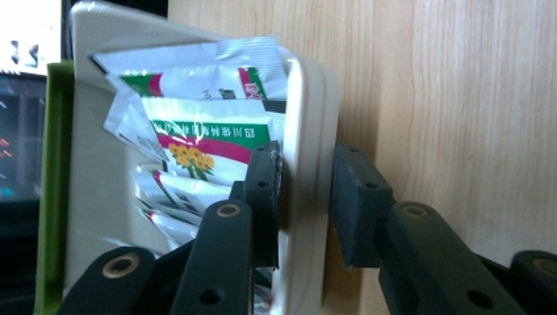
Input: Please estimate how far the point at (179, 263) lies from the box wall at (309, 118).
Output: 5.2 cm
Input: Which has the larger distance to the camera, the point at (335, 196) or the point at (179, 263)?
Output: the point at (335, 196)
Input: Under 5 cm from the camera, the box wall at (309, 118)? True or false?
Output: false
